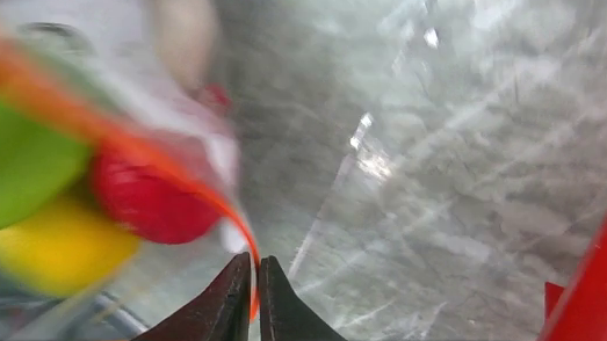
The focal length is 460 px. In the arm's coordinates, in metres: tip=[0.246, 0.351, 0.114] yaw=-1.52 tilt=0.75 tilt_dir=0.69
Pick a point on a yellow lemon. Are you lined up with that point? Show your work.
Yellow lemon: at (66, 247)
Spot straight below the gripper: (358, 195)
Error right in the picture ≈ -0.095 m
Error up in the picture ≈ -0.012 m
Picture right, in the arm's axes = (cos(yaw), sin(yaw)) = (cos(-1.52), sin(-1.52)) = (0.051, -0.999)
Picture up, in the arm's axes = (-sin(yaw), cos(yaw)) = (0.999, 0.051)
Move = error right × picture right + error up × picture up = -0.095 × (0.051, -0.999) + (-0.012) × (0.999, 0.051) = (-0.017, 0.094) m
Goal = tip + move = (0.246, 0.351) + (-0.017, 0.094) = (0.229, 0.445) m
Length of the move = √((-0.017)² + 0.094²) = 0.096 m
Lined up (within 0.02 m)? 0.096 ≥ 0.02, so no
